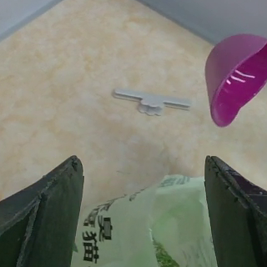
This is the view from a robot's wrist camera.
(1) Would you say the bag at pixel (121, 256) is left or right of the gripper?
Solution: It's left for the bag at pixel (121, 256).
